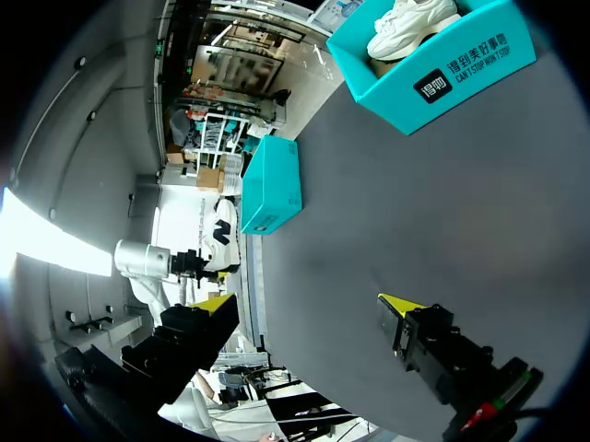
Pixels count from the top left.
1. Which of the spot at pixel 185,102 and the spot at pixel 171,150 is at the greater distance from the camera?
The spot at pixel 171,150
2. Does the spot at pixel 294,149 appear deeper in the image than the spot at pixel 376,110? Reply YES or NO.
YES
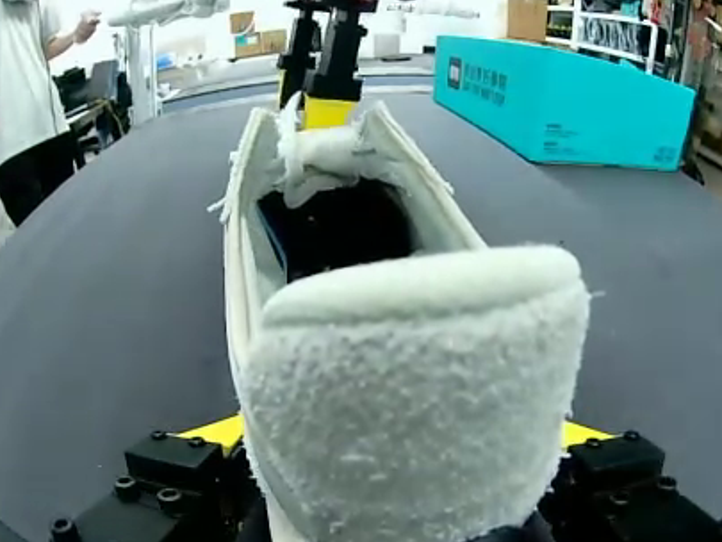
3. Which of the spot at pixel 582,223 and the spot at pixel 161,18 is at the greater distance from the camera?
The spot at pixel 161,18
4. Does the spot at pixel 188,184 appear deeper in the image than the spot at pixel 141,227? Reply YES or NO.
YES
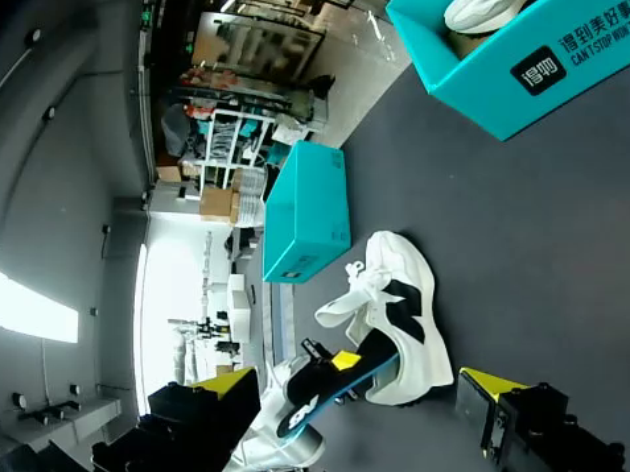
5. Which of the spot at pixel 264,49 and the spot at pixel 366,37 is at the greater distance from the camera?
The spot at pixel 264,49
6. Does the spot at pixel 505,73 appear deeper in the image than the spot at pixel 374,112? Reply YES or NO.
NO
